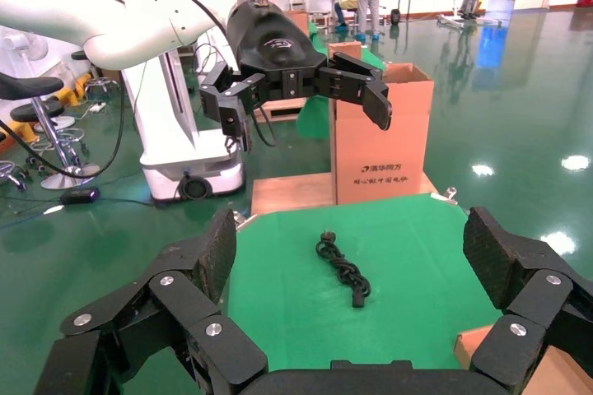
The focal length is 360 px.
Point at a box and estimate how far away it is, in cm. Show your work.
Position in the image: (376, 155)
Opposite edges: (332, 135), (427, 131)
Size in the image = √((427 − 332)² + (135 − 131)²) = 95 px
Real size ≈ 41.3 cm
Distance = focal length × real size ÷ size in the image = 360 × 41.3 ÷ 95 = 156.5 cm
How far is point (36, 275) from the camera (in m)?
1.97
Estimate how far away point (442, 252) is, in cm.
83.5
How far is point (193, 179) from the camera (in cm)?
232.1
